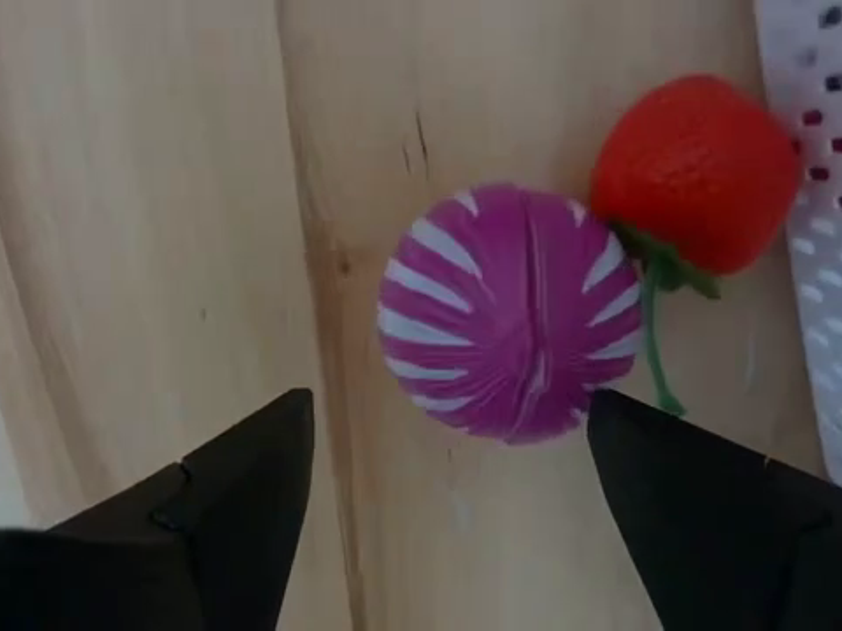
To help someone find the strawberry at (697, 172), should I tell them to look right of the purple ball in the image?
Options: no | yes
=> yes
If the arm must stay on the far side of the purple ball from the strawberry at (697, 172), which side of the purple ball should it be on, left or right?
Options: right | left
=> left
